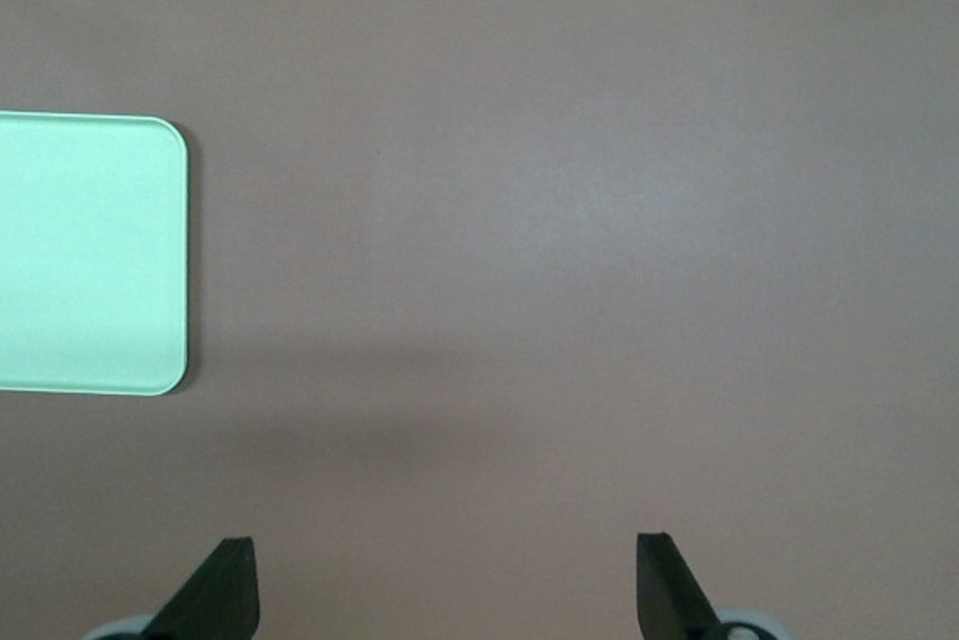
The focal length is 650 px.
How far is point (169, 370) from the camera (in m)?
0.624
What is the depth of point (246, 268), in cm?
62.0
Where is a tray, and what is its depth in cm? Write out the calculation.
Pixel: (69, 203)
Opposite edges: (69, 116), (69, 390)
Size in the image = 390 - 116 = 274 px
Physical size ~ 26.3 cm
Depth = focal length * physical size / size in the image = 650 * 26.3 / 274 = 62.4 cm
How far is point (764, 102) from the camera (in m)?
0.604
